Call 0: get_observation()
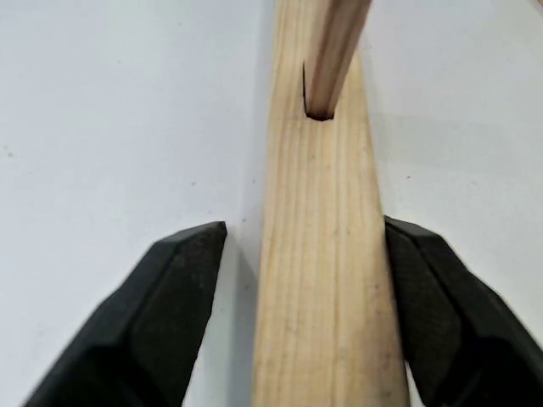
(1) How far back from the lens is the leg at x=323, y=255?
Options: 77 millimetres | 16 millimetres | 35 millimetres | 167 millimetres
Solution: 77 millimetres
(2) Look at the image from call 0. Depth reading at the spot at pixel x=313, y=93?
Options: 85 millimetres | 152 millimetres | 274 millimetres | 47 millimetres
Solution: 85 millimetres
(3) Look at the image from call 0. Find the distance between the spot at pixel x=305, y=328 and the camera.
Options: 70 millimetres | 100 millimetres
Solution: 70 millimetres
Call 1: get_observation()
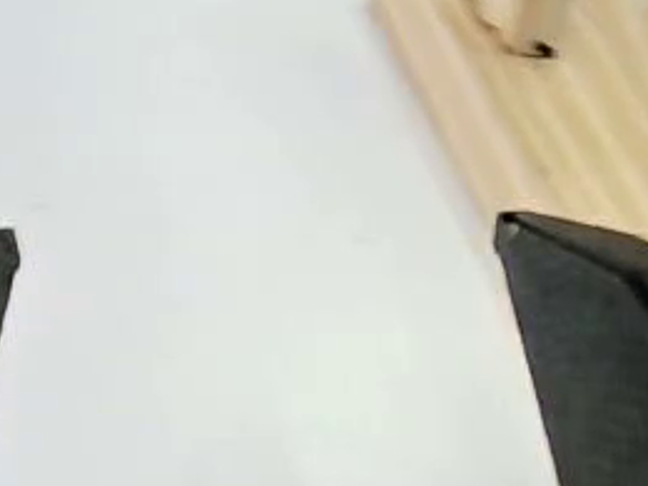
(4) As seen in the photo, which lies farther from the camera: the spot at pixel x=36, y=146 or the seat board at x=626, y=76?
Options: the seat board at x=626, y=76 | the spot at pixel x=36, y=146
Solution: the seat board at x=626, y=76
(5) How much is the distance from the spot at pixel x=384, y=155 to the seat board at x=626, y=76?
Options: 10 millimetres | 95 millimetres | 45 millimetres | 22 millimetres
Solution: 95 millimetres
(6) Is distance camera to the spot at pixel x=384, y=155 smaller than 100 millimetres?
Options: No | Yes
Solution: No
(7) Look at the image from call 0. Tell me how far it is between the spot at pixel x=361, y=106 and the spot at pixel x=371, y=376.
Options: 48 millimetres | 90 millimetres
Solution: 90 millimetres
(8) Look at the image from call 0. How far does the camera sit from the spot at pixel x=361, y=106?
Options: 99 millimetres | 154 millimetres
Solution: 99 millimetres
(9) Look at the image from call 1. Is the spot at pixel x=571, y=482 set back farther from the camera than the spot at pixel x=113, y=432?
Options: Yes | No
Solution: No
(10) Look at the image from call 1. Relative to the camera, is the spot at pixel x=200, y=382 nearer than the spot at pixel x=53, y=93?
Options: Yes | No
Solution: Yes
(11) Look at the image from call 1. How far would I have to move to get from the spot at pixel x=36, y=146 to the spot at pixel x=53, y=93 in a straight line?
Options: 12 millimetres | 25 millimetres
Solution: 25 millimetres
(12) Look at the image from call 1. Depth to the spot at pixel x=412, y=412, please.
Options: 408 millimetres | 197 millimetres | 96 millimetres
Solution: 197 millimetres
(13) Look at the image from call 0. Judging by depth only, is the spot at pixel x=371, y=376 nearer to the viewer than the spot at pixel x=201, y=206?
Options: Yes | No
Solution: Yes
